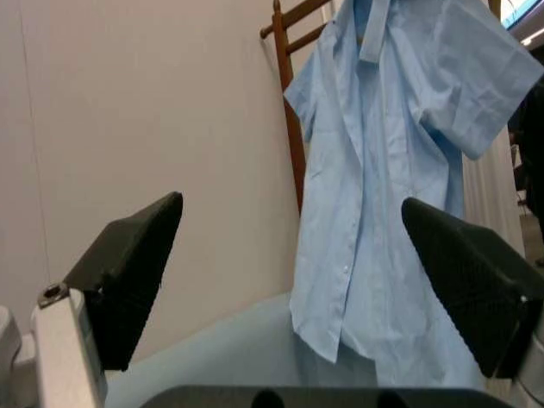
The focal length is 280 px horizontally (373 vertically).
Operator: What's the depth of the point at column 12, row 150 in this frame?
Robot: About 0.489 m from the camera.
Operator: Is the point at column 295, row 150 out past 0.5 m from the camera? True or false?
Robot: true
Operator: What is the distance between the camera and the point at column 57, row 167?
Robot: It's 0.531 m away.
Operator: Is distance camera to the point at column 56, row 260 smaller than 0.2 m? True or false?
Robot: false
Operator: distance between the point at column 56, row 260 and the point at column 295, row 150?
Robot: I'd say 0.732 m.
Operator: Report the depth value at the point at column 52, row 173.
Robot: I'd say 0.523 m.
